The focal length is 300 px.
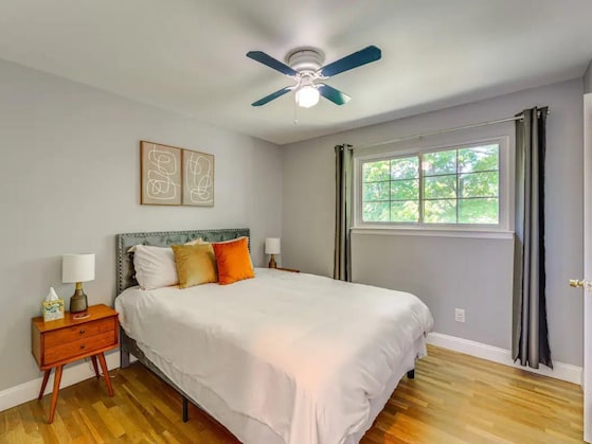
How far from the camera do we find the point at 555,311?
2513mm

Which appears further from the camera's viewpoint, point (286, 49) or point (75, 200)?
point (75, 200)

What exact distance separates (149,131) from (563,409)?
3.93 metres

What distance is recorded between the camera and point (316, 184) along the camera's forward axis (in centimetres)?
399

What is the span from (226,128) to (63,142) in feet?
5.60

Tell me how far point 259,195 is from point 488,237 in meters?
2.63

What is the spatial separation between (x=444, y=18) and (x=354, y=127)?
1921mm

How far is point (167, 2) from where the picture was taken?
4.84ft

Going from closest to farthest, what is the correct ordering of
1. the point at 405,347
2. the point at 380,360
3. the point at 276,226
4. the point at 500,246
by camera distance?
the point at 380,360, the point at 405,347, the point at 500,246, the point at 276,226

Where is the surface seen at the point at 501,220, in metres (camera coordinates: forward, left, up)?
(2.78, -1.86, 0.01)

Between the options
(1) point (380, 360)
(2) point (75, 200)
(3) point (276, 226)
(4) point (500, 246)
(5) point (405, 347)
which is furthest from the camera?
(3) point (276, 226)

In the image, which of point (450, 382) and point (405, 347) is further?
point (450, 382)

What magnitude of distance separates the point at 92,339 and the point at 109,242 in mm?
825

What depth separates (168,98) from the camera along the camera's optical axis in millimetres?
2637

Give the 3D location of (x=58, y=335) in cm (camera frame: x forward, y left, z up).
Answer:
(191, 159, -76)

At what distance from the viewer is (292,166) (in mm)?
4248

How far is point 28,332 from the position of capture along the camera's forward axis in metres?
2.06

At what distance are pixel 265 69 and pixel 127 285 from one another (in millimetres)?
2160

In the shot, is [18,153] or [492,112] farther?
[492,112]

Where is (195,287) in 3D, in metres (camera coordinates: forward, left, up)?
(2.56, 0.89, -0.58)

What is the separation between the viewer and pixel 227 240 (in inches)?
138

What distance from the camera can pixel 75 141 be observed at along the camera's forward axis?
2.30 meters

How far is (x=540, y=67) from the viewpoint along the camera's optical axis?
88.0 inches
